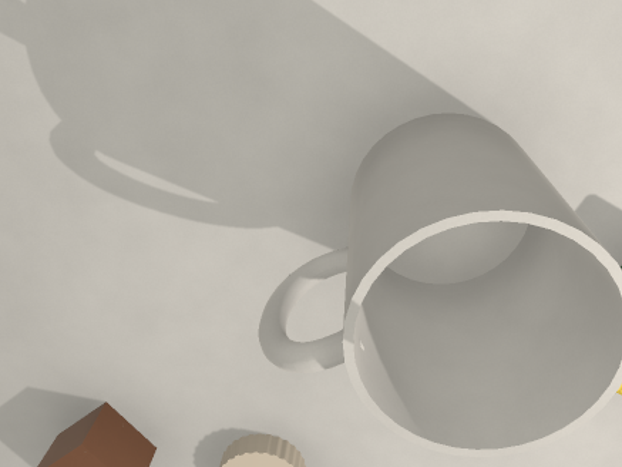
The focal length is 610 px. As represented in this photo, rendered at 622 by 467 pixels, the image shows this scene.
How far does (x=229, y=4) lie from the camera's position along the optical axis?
239mm

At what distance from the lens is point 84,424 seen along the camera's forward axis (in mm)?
321

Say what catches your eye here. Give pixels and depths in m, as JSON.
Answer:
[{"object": "block", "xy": [96, 459], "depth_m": 0.303}, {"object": "mug", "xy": [466, 296], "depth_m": 0.265}]

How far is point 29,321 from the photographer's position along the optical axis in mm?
310

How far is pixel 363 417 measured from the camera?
319 millimetres

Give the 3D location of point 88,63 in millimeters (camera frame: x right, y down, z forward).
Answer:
(-92, -70, 253)

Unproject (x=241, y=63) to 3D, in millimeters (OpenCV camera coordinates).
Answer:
(-28, -70, 248)

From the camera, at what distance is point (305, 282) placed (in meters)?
0.247

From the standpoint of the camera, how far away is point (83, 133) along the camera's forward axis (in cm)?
26.6

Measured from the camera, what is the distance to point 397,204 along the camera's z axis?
182 millimetres

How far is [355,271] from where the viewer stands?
17.9 cm
